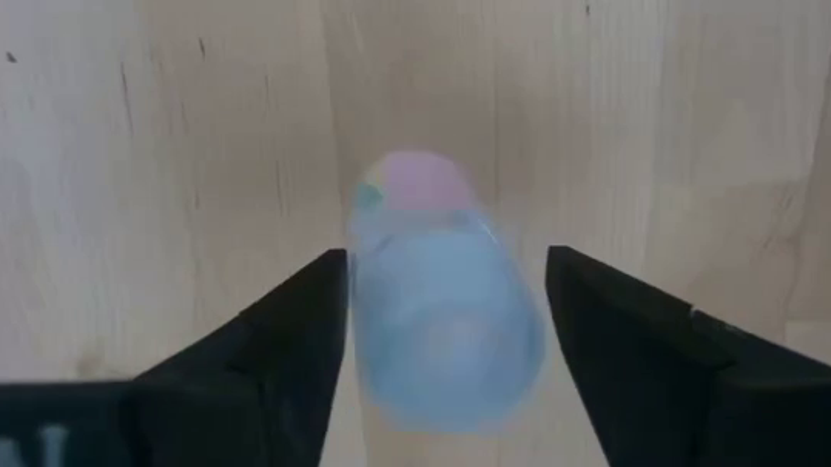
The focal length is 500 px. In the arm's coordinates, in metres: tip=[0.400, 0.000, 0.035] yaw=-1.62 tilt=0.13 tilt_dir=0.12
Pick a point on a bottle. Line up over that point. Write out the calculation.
Bottle: at (450, 335)
Where the gripper would land: (443, 252)
Gap right in the image ≈ 0.002 m
Gap up in the image ≈ -0.017 m
Image right, in the arm's axes = (cos(yaw), sin(yaw)) = (cos(-1.62), sin(-1.62)) = (-0.049, -0.999)
Image up, in the arm's axes = (-sin(yaw), cos(yaw)) = (0.999, -0.049)
Move = gap right × image right + gap up × image up = 0.002 × (-0.049, -0.999) + (-0.017) × (0.999, -0.049) = (-0.017, -0.001) m
Goal = tip + move = (0.400, 0.000) + (-0.017, -0.001) = (0.383, -0.001) m
Distance to move = √((-0.017)² + (-0.001)²) = 0.017 m
Lined up to begin with (within 0.02 m)? 0.017 < 0.02, so yes
